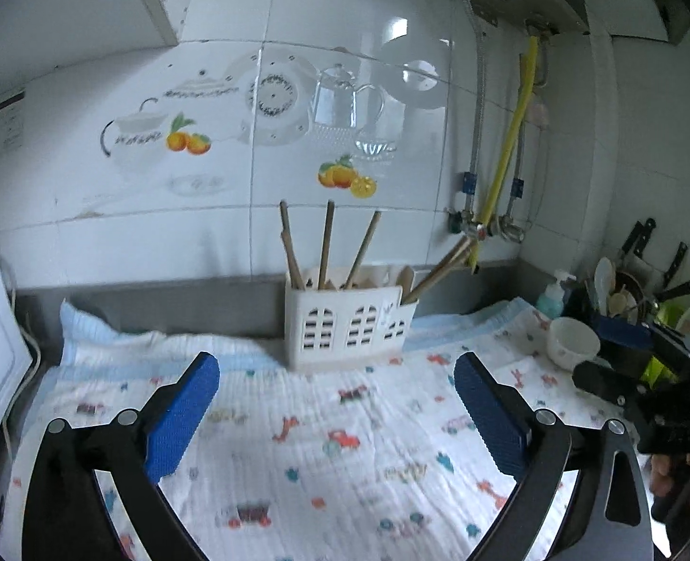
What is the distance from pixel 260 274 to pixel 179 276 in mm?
129

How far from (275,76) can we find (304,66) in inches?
1.77

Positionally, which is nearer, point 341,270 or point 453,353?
point 341,270

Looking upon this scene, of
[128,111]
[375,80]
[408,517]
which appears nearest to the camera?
[408,517]

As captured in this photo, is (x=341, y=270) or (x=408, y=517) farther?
(x=341, y=270)

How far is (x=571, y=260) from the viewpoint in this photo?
1.747 feet

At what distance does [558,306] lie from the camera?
0.515 m

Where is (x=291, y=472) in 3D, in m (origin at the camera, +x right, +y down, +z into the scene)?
(-0.055, 0.204, 0.260)

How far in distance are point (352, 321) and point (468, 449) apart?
9.06 inches

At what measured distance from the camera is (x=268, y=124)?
35.7 centimetres

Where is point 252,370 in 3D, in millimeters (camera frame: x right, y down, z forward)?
(-133, 132, 399)

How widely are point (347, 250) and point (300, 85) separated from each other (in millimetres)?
274

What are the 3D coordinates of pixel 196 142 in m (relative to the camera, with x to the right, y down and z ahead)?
(-0.200, -0.187, 0.329)

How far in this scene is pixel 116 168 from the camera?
0.962 feet

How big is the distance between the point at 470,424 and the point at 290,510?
9.95 inches

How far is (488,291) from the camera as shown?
63.9 centimetres

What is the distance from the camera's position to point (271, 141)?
0.369 m

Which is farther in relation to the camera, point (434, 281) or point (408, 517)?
point (434, 281)

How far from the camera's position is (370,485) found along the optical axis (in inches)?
9.96

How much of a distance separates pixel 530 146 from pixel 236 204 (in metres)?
0.653

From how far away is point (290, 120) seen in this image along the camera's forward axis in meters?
0.366

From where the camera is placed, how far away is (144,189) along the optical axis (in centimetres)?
32.5

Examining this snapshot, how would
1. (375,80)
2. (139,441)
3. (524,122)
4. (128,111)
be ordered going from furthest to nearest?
(524,122), (375,80), (128,111), (139,441)
